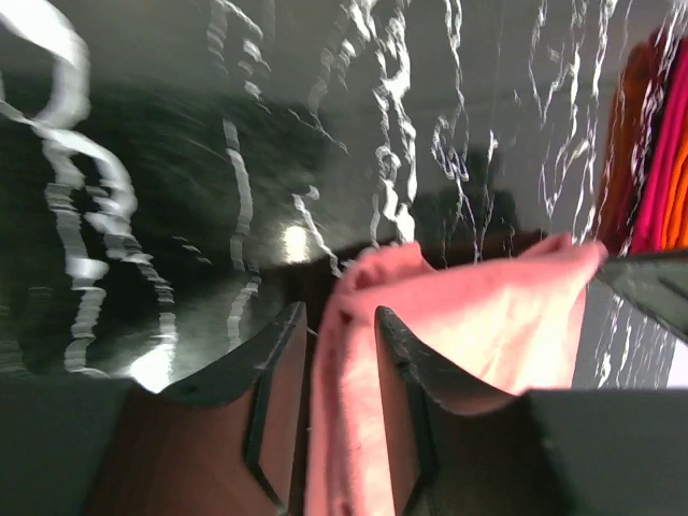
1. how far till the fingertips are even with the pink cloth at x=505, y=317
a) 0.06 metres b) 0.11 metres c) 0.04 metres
c
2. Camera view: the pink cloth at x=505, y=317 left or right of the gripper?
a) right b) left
a
